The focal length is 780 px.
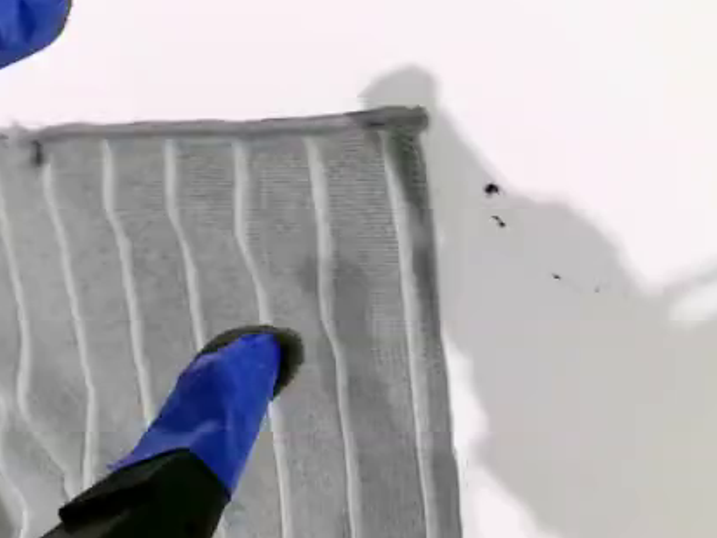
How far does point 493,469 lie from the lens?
0.22 meters

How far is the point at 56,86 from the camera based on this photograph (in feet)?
0.81

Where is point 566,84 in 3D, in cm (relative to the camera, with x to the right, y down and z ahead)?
(4.9, -4.4, 18.8)

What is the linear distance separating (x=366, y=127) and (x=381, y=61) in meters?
0.02

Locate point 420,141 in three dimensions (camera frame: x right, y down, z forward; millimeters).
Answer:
(16, -33, 206)

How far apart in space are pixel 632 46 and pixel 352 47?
0.231 feet

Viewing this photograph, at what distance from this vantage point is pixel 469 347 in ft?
0.71

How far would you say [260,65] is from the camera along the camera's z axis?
0.725ft

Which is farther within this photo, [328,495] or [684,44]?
[328,495]

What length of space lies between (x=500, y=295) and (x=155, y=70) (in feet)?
0.40

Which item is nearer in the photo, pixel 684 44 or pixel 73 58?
pixel 684 44

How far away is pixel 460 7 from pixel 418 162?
39 millimetres

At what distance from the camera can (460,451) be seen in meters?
0.23

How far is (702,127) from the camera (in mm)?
178

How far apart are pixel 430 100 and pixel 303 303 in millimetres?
68

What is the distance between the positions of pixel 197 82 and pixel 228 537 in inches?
6.01

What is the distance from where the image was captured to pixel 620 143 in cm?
18.7

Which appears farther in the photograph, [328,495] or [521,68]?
[328,495]

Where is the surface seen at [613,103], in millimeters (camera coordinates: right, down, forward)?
(59, -38, 185)

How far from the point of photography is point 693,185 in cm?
18.2

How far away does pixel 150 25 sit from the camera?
0.23m
